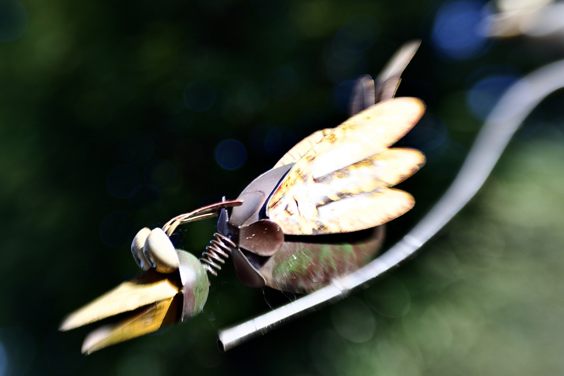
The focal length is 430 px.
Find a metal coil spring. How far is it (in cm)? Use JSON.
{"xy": [216, 253], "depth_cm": 26.7}
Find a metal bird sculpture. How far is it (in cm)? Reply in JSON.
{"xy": [279, 218], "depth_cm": 27.1}
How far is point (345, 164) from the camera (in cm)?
28.3
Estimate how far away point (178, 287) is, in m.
0.25
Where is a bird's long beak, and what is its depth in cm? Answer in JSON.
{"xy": [134, 300], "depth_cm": 23.5}
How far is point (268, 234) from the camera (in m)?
0.26
